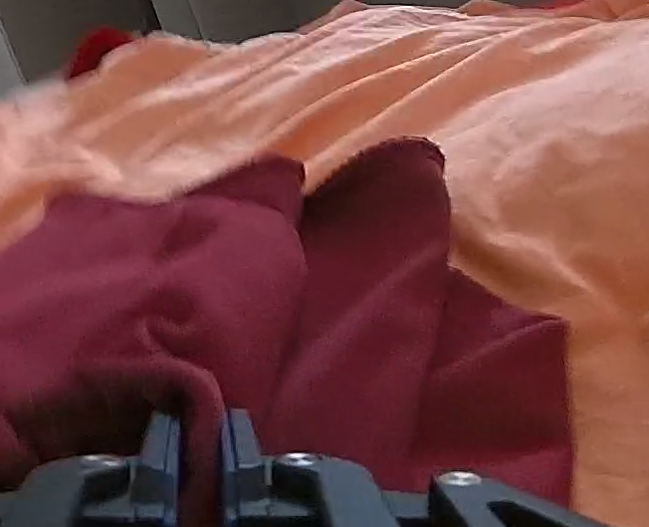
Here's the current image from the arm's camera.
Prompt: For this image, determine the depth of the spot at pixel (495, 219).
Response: It's about 320 millimetres away.

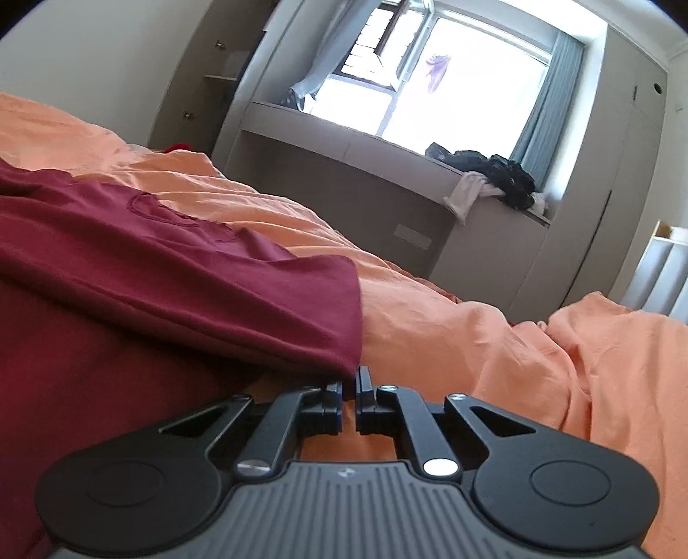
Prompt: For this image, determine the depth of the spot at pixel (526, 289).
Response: It's about 1483 millimetres away.

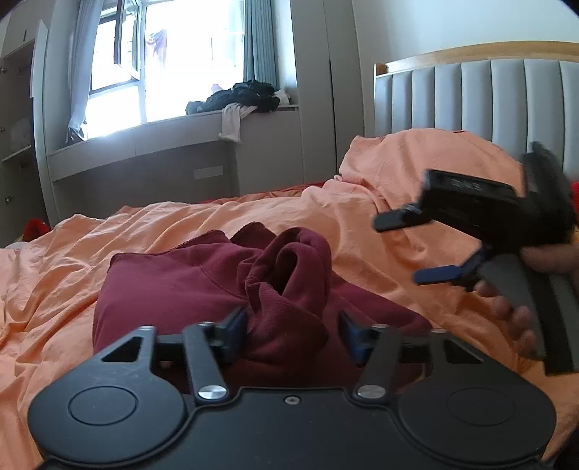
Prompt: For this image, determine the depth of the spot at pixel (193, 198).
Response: It's about 2157 millimetres away.

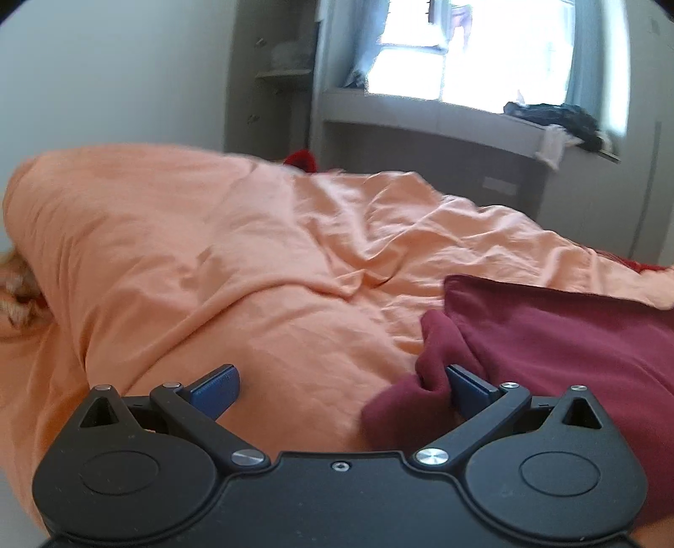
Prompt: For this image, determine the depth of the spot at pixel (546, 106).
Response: It's about 1277 millimetres away.

